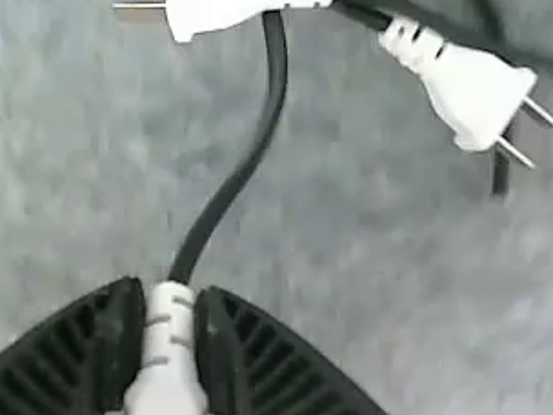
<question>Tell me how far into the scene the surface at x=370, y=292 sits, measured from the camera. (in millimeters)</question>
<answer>Around 254 mm</answer>
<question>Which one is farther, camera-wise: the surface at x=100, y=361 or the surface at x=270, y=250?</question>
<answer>The surface at x=270, y=250</answer>
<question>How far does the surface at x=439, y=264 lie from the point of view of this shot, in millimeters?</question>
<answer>Around 253 mm</answer>
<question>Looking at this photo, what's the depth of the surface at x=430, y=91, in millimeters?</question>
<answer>Around 232 mm</answer>
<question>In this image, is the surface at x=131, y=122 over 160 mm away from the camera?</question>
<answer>Yes</answer>
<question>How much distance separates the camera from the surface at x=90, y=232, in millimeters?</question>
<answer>Around 240 mm</answer>
